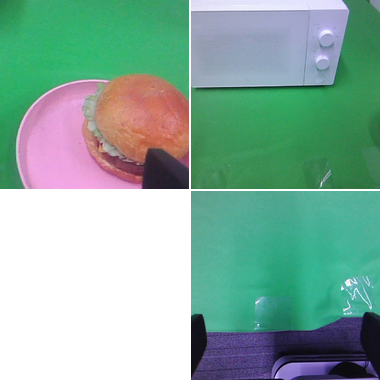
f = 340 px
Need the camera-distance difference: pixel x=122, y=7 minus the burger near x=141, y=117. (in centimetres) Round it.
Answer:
27 centimetres
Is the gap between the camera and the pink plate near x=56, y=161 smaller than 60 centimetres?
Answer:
Yes
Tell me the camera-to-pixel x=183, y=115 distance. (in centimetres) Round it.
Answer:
35 centimetres
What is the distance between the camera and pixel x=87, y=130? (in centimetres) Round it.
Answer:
39 centimetres
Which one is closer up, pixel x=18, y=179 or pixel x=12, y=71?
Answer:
Pixel x=18, y=179
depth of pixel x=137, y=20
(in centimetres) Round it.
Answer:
59 centimetres
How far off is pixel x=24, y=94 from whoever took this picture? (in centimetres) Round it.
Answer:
45 centimetres
